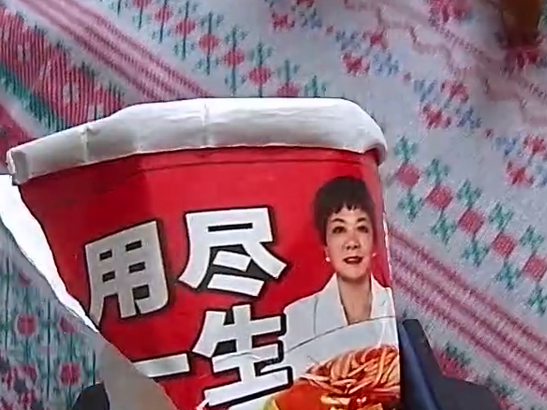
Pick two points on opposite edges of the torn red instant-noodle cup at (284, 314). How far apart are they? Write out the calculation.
Actual size ≈ 5.1 cm
Edge pixels: (109, 398), (387, 265)
Size in pixels = √((387 - 109)² + (398 - 265)²) = 308 px
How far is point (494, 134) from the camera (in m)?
0.16
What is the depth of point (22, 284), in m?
0.17
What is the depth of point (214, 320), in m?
0.09
